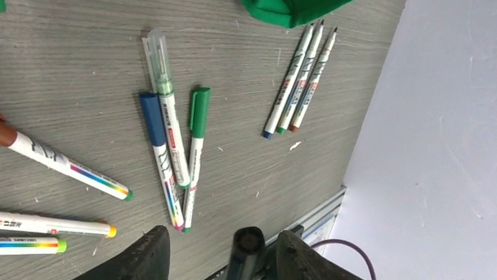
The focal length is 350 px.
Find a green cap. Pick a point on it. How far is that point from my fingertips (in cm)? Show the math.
Where the fingertips would meet: pixel (221, 231), depth ≈ 14.9 cm
Green cap: pixel (202, 92), depth ≈ 28.0 cm
Ahead = object depth − fingertip depth = 28.0 − 14.9 = 13.1 cm
Right of the fingertips ≈ -1.7 cm
Down from the fingertips ≈ -9.4 cm
Distance = √(ahead² + right² + down²) = √(13.1² + (-1.7)² + (-9.4)²) = 16.2 cm
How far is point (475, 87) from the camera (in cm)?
58.7
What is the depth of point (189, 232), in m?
0.367
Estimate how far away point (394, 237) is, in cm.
75.6
